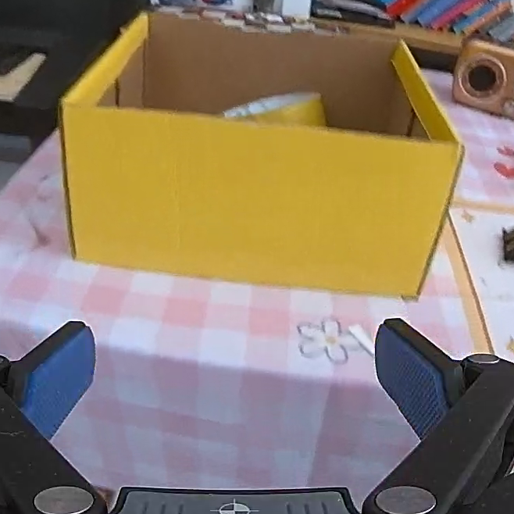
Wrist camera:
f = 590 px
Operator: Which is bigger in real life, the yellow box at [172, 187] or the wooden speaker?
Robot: the yellow box
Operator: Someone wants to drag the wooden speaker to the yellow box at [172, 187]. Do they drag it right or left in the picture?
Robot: left
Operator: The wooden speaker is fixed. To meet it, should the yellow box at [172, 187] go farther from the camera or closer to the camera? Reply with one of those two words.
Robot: farther
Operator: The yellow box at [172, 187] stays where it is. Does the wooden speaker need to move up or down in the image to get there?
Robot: down
